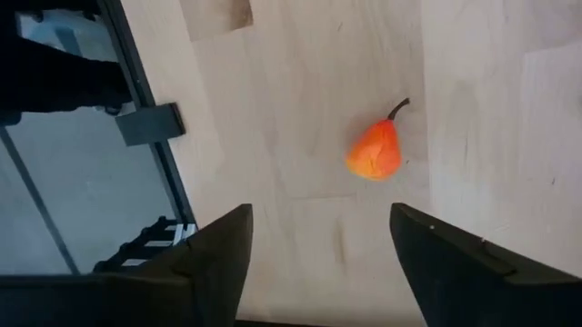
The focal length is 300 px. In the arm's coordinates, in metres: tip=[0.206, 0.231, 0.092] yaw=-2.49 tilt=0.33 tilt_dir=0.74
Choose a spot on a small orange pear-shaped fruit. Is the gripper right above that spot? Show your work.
Small orange pear-shaped fruit: at (373, 159)
Going straight down, the gripper lands at: (351, 152)
Error right in the image ≈ 0.013 m
Error up in the image ≈ -0.001 m
Image right, in the arm's axes = (cos(yaw), sin(yaw)) = (cos(-2.49), sin(-2.49)) = (-0.795, -0.606)
Image up, in the arm's axes = (-sin(yaw), cos(yaw)) = (0.606, -0.795)
Move = error right × image right + error up × image up = 0.013 × (-0.795, -0.606) + (-0.001) × (0.606, -0.795) = (-0.011, -0.007) m
New position = tip + move = (0.206, 0.231) + (-0.011, -0.007) = (0.195, 0.224) m
Distance to move = √((-0.011)² + (-0.007)²) = 0.013 m
Lined up (within 0.02 m)? 0.013 < 0.02, so yes
